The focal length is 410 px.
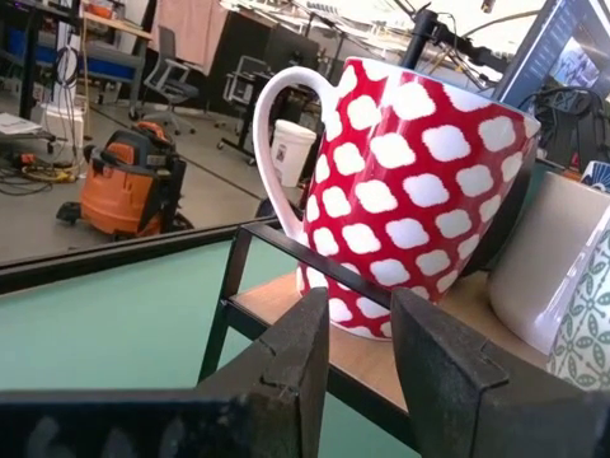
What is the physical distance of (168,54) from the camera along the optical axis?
430.6cm

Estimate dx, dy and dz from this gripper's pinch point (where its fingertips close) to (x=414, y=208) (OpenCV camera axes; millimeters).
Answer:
(25, -28, 41)

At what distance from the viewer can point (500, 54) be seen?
1.214 m

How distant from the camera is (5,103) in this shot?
319.7cm

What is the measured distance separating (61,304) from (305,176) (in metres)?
3.983

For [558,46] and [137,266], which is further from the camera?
[558,46]

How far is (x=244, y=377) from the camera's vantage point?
0.061m

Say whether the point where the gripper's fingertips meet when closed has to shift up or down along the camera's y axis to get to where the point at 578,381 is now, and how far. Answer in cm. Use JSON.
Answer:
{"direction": "down", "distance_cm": 3.4}

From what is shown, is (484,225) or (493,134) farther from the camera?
(484,225)

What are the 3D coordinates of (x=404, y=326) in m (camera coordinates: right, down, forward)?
(0.022, 0.022, 0.090)

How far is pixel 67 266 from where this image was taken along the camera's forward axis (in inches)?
15.60

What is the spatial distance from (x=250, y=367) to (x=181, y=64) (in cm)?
483.7

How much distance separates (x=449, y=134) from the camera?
0.456 ft

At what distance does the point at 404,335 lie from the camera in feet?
0.297

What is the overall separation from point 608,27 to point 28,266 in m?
1.404

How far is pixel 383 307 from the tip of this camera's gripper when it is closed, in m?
0.049

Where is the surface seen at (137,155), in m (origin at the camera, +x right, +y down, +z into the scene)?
(-0.779, -0.342, 1.961)

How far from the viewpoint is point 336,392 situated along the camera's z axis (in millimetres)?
148

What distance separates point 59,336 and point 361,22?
16.477 ft

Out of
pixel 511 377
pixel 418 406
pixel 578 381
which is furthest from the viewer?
pixel 578 381

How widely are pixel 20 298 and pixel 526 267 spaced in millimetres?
382

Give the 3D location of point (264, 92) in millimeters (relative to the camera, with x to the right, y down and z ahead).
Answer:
(-17, -58, 177)

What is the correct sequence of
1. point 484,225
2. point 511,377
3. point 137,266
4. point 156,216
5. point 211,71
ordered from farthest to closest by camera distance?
point 211,71 → point 156,216 → point 137,266 → point 484,225 → point 511,377

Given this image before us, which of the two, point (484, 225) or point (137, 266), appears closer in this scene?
point (484, 225)

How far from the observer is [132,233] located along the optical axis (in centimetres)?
201.8

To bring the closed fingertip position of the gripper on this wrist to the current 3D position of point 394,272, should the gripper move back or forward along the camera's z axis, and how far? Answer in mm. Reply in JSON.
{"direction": "forward", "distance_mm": 51}

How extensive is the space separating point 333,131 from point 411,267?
0.203ft
